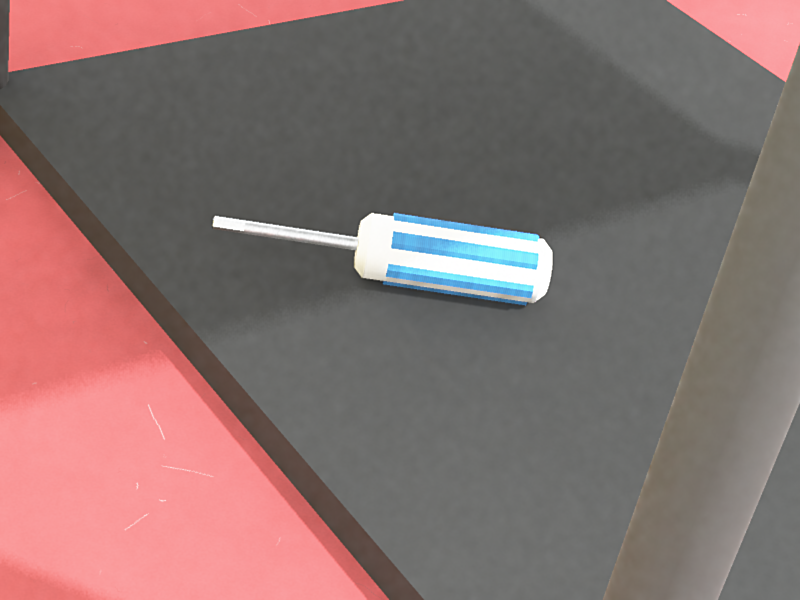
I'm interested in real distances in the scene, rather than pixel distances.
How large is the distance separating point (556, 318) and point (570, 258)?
0.04 meters

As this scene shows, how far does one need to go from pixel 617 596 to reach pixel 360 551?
11.9cm

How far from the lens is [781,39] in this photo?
2.429 feet

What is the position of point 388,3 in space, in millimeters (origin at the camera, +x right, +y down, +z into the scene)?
(-5, -124, 677)

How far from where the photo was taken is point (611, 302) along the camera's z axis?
533 millimetres

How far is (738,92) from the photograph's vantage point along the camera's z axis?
0.67 m

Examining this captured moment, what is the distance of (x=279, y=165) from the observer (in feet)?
1.85

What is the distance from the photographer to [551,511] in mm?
449

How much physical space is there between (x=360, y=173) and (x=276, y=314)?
9.0 cm

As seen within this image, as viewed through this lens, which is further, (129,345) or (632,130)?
(632,130)

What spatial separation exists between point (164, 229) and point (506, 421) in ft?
0.43

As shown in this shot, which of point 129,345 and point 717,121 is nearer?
point 129,345

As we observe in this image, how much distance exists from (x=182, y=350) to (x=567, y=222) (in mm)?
150

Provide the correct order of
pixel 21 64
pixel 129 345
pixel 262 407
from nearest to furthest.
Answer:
pixel 262 407, pixel 129 345, pixel 21 64

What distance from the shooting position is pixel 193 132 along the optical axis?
1.880ft

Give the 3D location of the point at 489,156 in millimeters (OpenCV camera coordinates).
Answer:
(33, -53, 593)

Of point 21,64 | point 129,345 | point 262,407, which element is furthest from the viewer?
point 21,64

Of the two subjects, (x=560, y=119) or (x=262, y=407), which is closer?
(x=262, y=407)

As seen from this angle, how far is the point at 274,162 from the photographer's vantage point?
566 mm

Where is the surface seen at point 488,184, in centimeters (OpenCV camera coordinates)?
(3.2, -4.1, 57.8)

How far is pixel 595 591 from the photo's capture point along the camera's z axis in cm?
42.8

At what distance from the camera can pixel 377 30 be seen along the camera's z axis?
2.153 ft

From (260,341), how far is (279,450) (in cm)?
4.1
